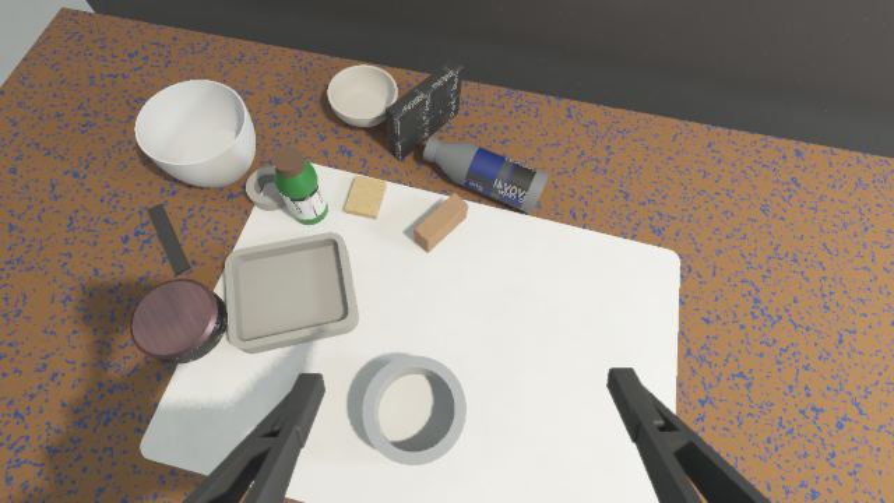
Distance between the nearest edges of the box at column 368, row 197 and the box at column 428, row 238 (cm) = 5.5 cm
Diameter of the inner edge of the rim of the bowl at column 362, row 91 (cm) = 8.4 cm
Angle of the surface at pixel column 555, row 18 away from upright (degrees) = 0 deg
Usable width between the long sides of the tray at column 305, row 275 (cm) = 9.8 cm
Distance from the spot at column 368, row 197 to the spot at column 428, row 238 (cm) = 10.1 cm
